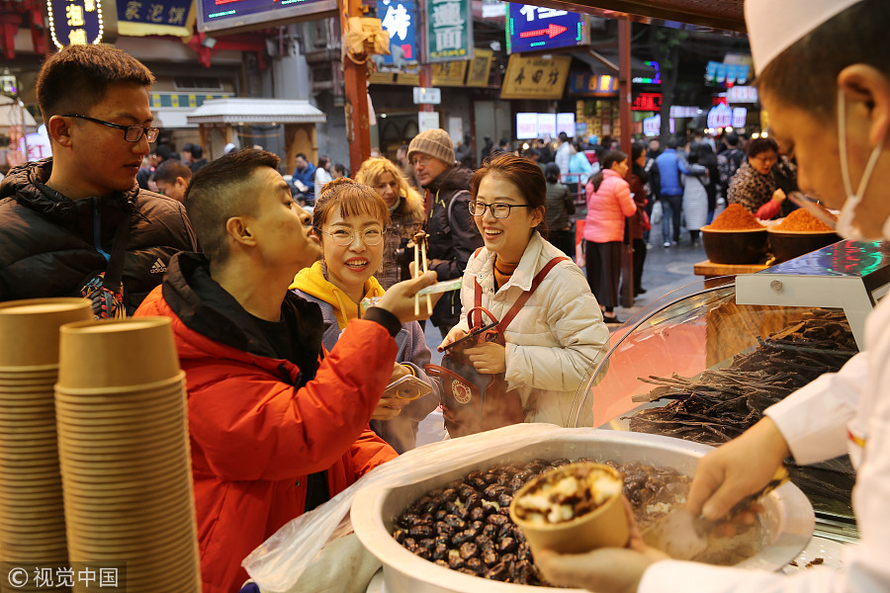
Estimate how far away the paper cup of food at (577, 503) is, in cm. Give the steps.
Edge pixels: (509, 511), (626, 511)
Real span ≈ 15.2 cm
Span in pixels = 626 - 509 = 117 px
Focal length ≈ 700 px
Distance from the camera = focal length * real span / span in pixels = 700 * 15.2 / 117 = 90.9 cm
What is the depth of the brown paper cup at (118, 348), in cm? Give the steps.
Edge pixels: (59, 357), (176, 350)
Real span ≈ 14.0 cm
Span in pixels = sqrt((176 - 59)^2 + (357 - 350)^2) = 117 px
Distance from the camera = focal length * real span / span in pixels = 700 * 14.0 / 117 = 83.8 cm
